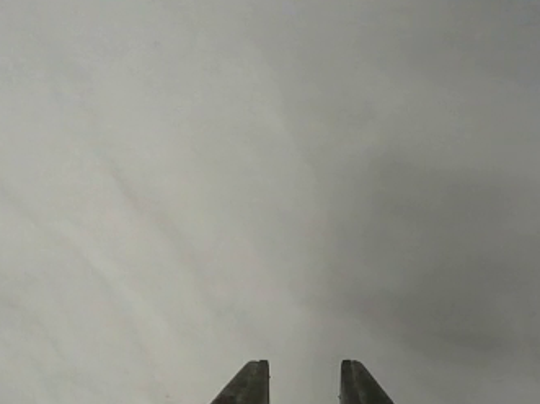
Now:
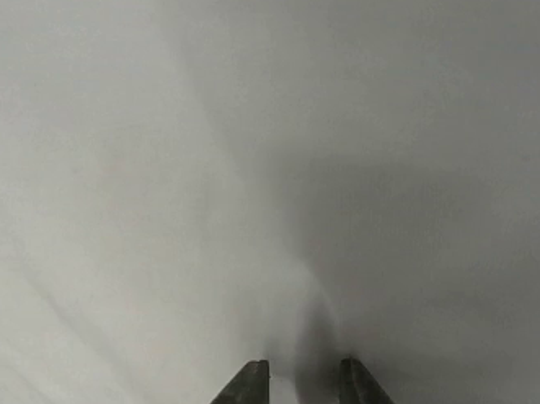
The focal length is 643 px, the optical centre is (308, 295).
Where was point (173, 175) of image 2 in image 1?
[169, 13]
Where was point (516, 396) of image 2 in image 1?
[477, 192]
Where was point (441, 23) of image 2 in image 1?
out of view
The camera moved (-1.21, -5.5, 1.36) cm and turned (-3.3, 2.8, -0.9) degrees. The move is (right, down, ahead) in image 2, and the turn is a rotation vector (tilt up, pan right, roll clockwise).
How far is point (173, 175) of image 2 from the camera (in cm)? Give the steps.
In image 1: (169, 13)
Lens distortion: small
With the camera's turn undone = (169, 13) rotated by (3.3, -2.8, 0.9) degrees = (136, -39)
Parallax in y = -39 - 175 = -214 px
Pixels from centre = -39 - 295 = -334 px
Depth = (focal length * move down - pixels from centre * move ahead) / parallax = (643 * (-5.5) - (-334) * 1.36) / (-214) = (-3536.5 - (-454.24)) / (-214) = -3082.26 / (-214) = 14.4 cm
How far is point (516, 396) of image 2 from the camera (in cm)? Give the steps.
In image 1: (477, 192)
Lens distortion: small
With the camera's turn undone = (477, 192) rotated by (3.3, -2.8, 0.9) degrees = (447, 157)
Parallax in y = 157 - 396 = -239 px
Pixels from centre = 157 - 295 = -138 px
Depth = (focal length * move down - pixels from centre * move ahead) / parallax = (643 * (-5.5) - (-138) * 1.36) / (-239) = (-3536.5 - (-187.68)) / (-239) = -3348.82 / (-239) = 14.0 cm
